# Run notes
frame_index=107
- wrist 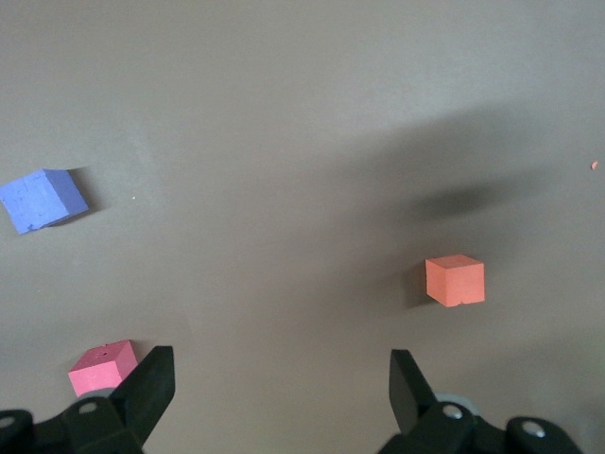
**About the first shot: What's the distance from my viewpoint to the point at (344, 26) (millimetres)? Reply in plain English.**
Maybe 508 mm.

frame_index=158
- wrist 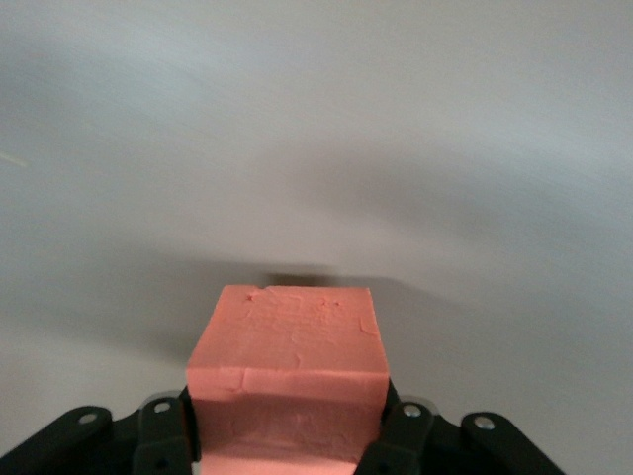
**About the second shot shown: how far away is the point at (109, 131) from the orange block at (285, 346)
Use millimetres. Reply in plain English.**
Around 130 mm, point to point.

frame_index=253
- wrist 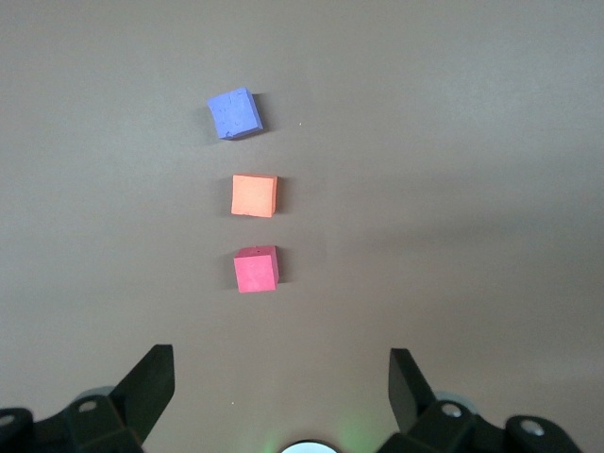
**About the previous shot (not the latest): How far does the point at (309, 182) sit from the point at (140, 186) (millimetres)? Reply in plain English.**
It comes to 79 mm.

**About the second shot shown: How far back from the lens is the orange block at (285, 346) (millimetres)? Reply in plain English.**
About 121 mm from the camera.

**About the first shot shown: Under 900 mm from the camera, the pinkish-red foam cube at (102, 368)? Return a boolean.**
true

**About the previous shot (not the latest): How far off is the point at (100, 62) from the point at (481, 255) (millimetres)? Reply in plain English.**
Close to 195 mm.

